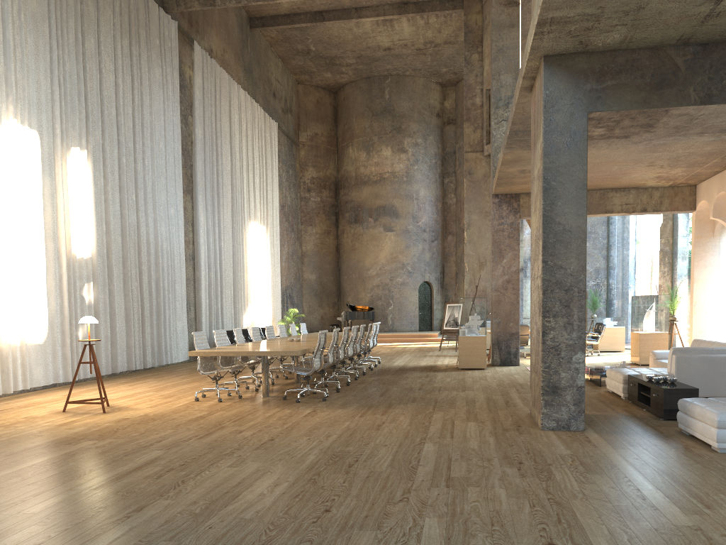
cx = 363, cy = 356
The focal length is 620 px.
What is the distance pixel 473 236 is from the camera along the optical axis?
68.4ft

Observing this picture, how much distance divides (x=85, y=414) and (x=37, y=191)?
4.77 metres

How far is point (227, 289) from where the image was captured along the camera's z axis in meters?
19.2

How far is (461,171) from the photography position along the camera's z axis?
2827 centimetres

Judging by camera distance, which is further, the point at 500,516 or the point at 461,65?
the point at 461,65

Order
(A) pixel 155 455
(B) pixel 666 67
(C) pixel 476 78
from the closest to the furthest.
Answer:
(A) pixel 155 455
(B) pixel 666 67
(C) pixel 476 78

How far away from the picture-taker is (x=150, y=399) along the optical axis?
9.53 metres

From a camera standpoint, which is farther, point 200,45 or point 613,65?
point 200,45

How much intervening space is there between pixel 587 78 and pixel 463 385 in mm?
5475

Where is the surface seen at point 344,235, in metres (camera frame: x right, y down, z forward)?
(-0.84, -5.62, 29.00)

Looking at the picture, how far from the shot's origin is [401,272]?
27.8m

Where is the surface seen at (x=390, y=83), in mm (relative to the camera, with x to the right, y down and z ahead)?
(1193, -11944, 27239)

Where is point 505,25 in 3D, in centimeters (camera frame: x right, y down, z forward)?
(313, -724, 1364)

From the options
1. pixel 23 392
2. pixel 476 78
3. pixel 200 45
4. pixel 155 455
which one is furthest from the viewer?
pixel 476 78

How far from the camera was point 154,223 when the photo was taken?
14645 millimetres

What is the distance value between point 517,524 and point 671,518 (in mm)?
950

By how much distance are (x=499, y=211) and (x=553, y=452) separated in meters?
9.41

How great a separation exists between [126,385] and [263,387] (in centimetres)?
336

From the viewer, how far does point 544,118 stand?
638cm

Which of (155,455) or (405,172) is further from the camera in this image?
(405,172)

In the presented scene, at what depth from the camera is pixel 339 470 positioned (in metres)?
5.06

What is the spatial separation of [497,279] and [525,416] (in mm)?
7087

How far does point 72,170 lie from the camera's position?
11.6 m
